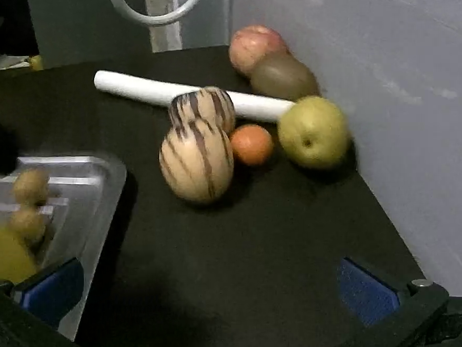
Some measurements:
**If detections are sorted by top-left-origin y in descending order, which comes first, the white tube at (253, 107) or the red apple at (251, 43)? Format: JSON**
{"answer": "the white tube"}

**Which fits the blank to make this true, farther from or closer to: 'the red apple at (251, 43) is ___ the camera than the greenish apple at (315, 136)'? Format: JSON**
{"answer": "farther from"}

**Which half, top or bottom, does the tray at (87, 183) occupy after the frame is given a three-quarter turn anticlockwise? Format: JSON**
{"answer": "top"}

